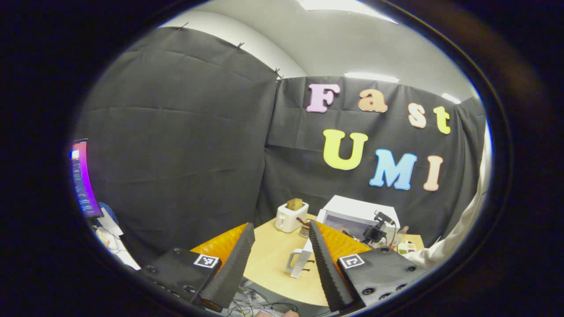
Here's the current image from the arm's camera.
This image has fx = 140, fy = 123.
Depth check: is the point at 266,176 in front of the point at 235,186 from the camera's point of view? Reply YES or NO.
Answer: NO.
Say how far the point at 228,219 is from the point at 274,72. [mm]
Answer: 1646
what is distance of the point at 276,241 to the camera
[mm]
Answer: 675
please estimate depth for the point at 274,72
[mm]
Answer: 1217
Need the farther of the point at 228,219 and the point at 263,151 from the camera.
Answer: point at 263,151
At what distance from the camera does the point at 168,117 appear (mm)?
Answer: 554
